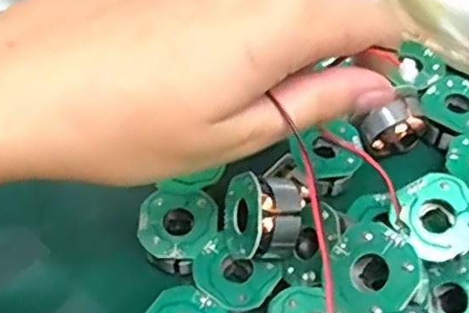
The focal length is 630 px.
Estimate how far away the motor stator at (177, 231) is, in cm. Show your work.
Opposite edges: (177, 188), (177, 274)
True span: about 3.5 cm
Apparent span = 274 - 188 = 86 px
Depth = focal length * true span / apparent span = 630 * 3.5 / 86 = 25.6 cm
